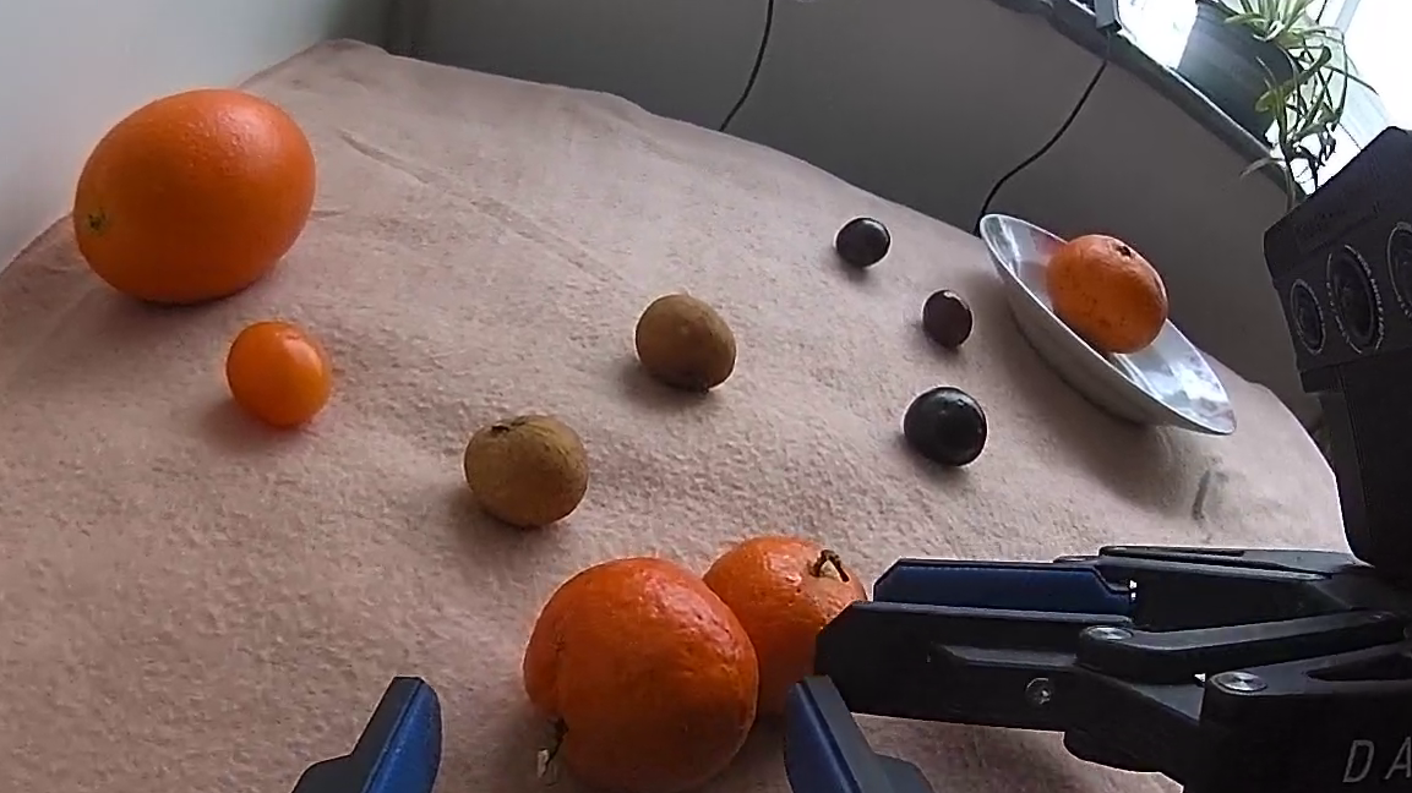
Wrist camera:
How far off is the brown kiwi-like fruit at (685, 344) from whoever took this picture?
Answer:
Maybe 8.2in.
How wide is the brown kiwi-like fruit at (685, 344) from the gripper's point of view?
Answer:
Looks like 1.2in.
